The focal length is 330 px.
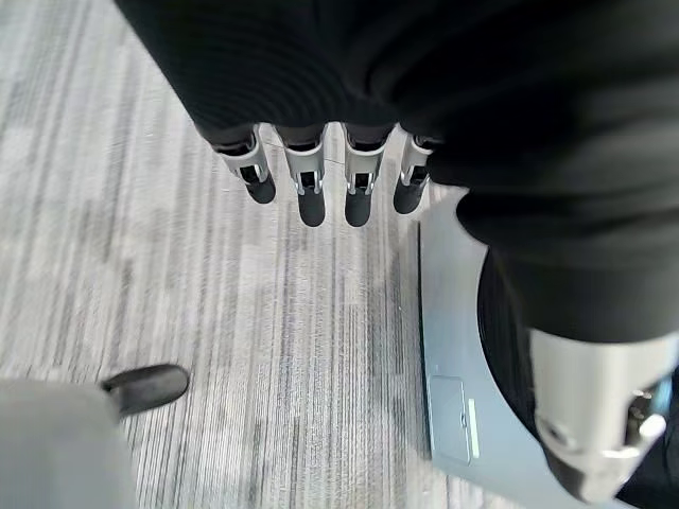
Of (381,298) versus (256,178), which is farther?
(381,298)

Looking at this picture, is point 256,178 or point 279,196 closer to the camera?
point 256,178

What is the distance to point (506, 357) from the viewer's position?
18.60 inches

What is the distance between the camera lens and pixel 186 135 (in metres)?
0.581

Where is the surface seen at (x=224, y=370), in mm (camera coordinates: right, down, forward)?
(-204, 161, 553)

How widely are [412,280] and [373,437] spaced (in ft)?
1.074

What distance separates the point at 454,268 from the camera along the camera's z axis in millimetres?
608

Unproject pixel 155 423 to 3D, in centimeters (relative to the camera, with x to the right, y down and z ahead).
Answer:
(-29.2, 22.9, 50.8)

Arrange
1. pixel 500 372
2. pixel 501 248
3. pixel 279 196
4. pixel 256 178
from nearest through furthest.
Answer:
pixel 501 248 < pixel 256 178 < pixel 500 372 < pixel 279 196

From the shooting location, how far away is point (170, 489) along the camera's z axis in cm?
50.4

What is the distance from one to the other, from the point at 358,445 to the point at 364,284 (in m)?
0.307

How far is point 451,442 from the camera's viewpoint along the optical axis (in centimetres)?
58.3

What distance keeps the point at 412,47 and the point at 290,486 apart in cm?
66.0

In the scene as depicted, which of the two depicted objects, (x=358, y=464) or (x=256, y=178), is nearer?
(x=256, y=178)

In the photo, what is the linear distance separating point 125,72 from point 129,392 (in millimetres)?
520

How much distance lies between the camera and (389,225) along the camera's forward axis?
2.391ft

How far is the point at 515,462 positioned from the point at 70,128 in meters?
0.831

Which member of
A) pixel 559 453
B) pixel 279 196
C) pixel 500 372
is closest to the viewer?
pixel 559 453

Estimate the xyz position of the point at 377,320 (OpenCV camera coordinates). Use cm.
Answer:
(6.3, 9.6, 67.9)

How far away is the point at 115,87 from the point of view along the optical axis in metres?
0.548

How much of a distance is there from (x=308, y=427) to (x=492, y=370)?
0.330 meters

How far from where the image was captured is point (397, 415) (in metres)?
0.665

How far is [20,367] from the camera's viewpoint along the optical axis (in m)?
0.454
